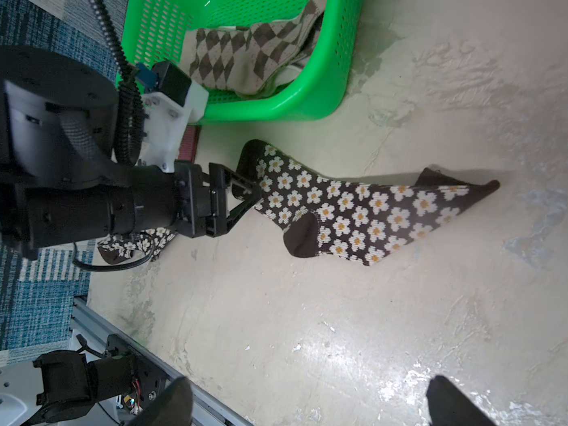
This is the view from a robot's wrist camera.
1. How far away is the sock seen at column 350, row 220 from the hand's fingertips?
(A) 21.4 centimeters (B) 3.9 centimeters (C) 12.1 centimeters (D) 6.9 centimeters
A
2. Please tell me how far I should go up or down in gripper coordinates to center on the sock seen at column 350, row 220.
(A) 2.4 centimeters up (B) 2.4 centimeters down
B
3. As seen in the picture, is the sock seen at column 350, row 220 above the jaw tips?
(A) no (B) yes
B
